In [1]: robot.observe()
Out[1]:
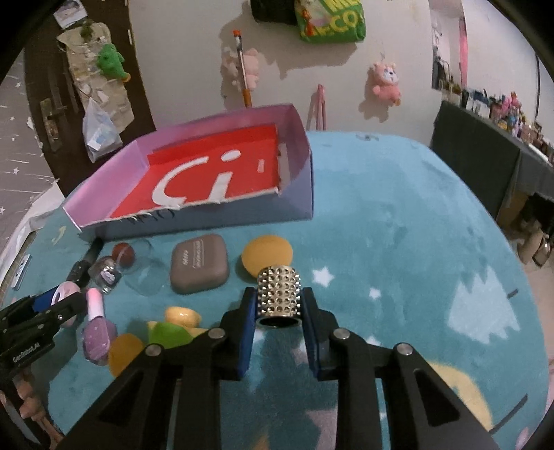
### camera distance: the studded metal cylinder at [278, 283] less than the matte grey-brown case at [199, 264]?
yes

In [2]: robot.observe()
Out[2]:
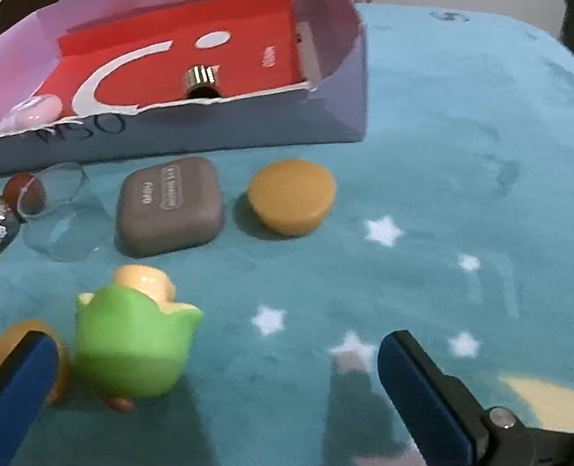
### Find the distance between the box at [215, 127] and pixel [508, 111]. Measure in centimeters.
around 19.3 cm

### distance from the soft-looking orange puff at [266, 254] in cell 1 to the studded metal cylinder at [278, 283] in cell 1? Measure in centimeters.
around 4.4 cm

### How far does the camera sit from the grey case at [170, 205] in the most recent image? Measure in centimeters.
around 16.5 cm

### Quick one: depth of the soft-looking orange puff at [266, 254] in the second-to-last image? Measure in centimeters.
around 15.4 cm

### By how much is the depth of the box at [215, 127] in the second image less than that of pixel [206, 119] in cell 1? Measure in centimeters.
11.5 cm

